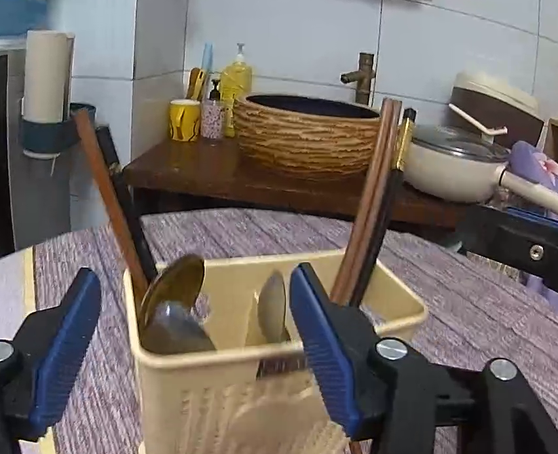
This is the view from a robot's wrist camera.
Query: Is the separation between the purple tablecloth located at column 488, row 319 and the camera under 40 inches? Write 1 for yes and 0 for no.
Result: 1
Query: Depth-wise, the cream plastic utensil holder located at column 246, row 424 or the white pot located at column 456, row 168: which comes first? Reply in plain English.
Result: The cream plastic utensil holder is nearer the lens.
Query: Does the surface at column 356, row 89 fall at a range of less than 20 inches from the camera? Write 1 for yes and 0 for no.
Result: 0
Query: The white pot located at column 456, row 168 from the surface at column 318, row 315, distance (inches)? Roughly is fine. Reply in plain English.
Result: It comes to 30 inches.
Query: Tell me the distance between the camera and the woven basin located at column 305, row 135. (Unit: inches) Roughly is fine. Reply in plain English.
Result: It's roughly 31 inches from the lens.
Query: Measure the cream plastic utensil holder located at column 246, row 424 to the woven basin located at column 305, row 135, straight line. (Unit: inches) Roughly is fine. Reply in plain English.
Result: Looks like 26 inches.
